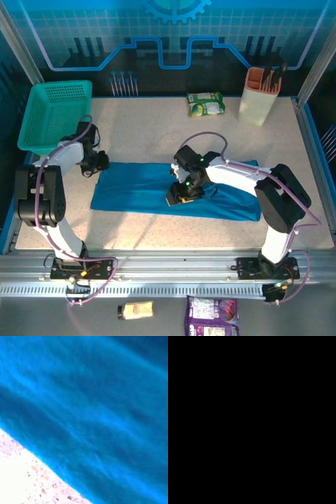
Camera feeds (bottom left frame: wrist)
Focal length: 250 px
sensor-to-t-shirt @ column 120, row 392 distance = 11.3cm
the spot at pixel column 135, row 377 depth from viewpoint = 10.8cm
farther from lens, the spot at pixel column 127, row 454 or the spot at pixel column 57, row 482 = The spot at pixel column 57, row 482
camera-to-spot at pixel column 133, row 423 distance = 11.4cm
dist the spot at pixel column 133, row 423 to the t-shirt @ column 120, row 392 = 1.6cm
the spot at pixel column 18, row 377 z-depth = 14.2cm
